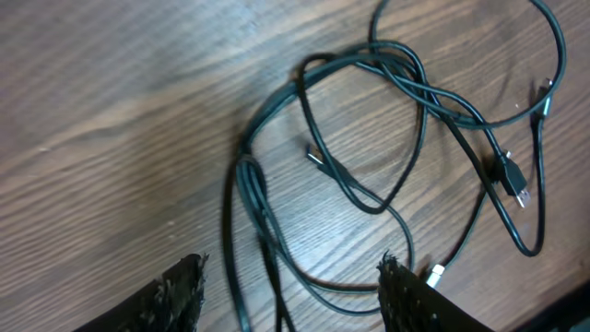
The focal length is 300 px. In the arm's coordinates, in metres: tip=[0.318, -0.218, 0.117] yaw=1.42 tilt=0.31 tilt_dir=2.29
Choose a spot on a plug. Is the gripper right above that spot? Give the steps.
Plug: pixel (509, 175)
Spot straight below the gripper: (259, 176)
Offset right in the image ~ 0.195 m
Offset up in the image ~ -0.004 m
Image right, in the arm's axes = (cos(yaw), sin(yaw)) = (cos(1.42), sin(1.42)) = (0.150, 0.989)
Image up, in the arm's axes = (-sin(yaw), cos(yaw)) = (-0.989, 0.150)
Move = offset right * image right + offset up * image up = 0.195 * (0.150, 0.989) + (-0.004) * (-0.989, 0.150) = (0.033, 0.192) m
New position = tip + move = (0.318, -0.218) + (0.033, 0.192) = (0.351, -0.026) m
Length of the move = sqrt(0.033**2 + 0.192**2) = 0.195 m
Lined up (within 0.02 m)? 0.195 >= 0.02, so no
